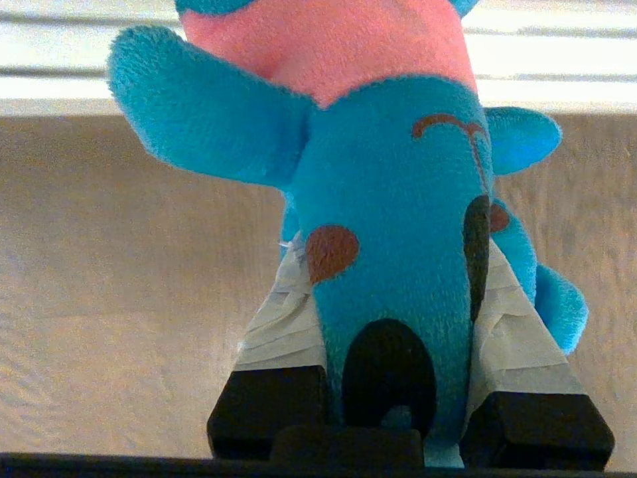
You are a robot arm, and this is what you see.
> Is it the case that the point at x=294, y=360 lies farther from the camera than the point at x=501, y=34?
nope
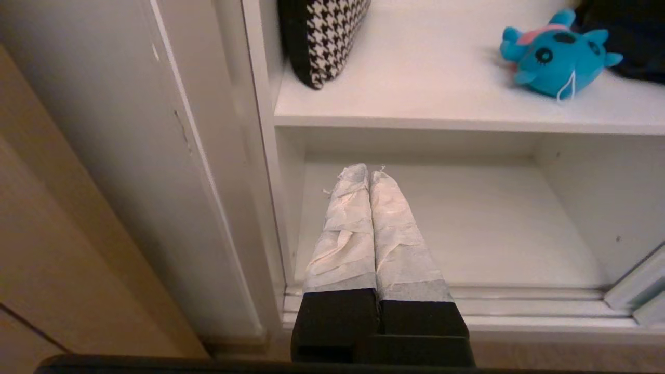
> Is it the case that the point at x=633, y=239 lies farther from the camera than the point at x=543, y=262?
nope
